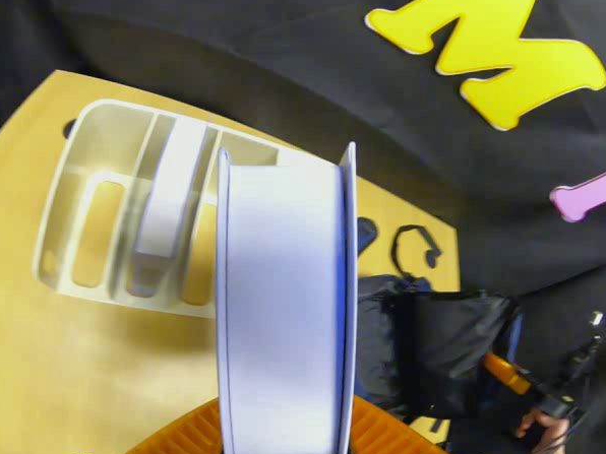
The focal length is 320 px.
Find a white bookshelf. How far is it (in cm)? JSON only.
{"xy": [128, 215], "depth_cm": 41.0}
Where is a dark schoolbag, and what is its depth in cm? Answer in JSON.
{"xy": [442, 348], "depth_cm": 48.9}
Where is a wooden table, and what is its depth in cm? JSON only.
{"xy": [45, 378], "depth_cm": 30.7}
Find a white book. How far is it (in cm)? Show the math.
Pixel: (286, 338)
Edges: (218, 350), (354, 350)
Size in the image = 354 - 218 = 136 px
True size ≈ 4.3 cm
Distance = focal length · true size / size in the image = 320 · 4.3 / 136 = 10.1 cm
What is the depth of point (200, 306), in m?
0.45
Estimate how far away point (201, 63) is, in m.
0.41
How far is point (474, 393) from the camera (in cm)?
45.1
